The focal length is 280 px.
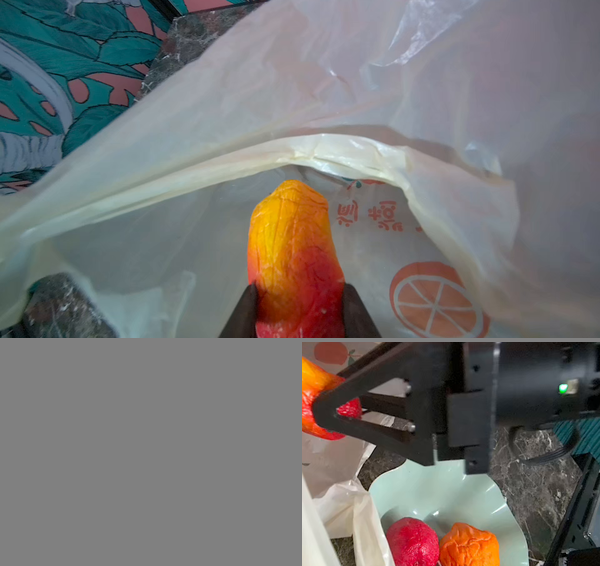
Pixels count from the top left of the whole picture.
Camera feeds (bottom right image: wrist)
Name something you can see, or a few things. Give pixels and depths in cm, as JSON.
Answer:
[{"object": "green LED", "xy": [563, 387], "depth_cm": 15.5}]

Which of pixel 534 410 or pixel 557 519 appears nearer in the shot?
pixel 534 410

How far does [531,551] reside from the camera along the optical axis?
48.6 centimetres

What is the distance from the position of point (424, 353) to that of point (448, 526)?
0.903 ft

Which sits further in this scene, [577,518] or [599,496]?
[599,496]

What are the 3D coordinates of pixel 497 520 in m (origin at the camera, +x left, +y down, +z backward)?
(-0.055, 0.081, -0.384)

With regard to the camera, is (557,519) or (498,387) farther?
(557,519)

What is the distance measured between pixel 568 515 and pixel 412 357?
1.764 feet

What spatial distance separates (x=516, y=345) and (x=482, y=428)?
38 mm

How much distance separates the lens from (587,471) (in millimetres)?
708

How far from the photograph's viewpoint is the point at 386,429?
157mm

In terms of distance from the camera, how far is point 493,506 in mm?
385

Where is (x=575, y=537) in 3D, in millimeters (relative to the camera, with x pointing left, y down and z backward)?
(-207, 141, -564)

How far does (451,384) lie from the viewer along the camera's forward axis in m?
0.14

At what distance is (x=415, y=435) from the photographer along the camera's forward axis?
151 mm

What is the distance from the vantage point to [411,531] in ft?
0.92

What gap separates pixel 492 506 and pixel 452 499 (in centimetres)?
5.0

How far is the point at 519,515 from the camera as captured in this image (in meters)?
0.50
